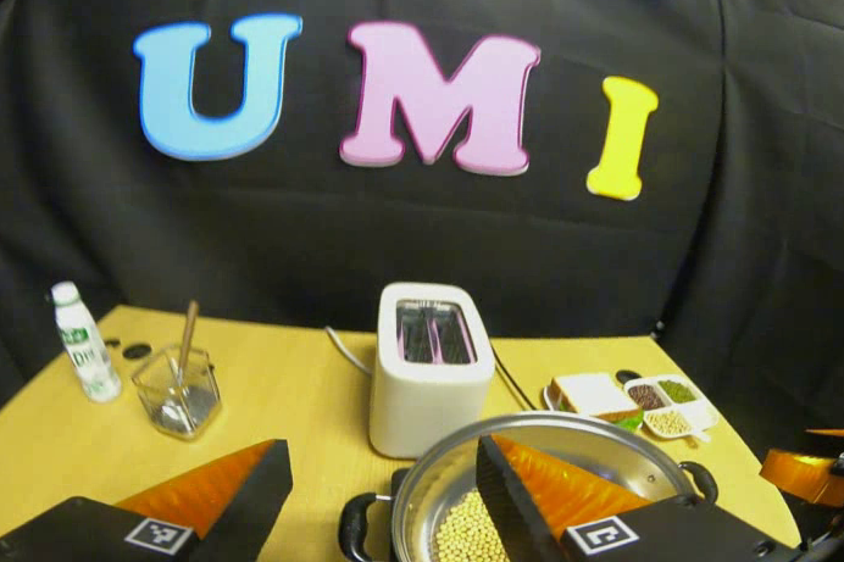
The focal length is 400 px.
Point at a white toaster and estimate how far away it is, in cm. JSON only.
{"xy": [436, 349], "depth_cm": 40.5}
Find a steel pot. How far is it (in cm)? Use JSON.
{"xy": [576, 438], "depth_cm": 32.6}
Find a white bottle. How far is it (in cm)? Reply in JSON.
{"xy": [77, 328], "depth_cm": 38.6}
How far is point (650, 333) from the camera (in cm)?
91.0
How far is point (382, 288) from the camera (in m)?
0.808
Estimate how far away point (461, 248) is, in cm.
77.6
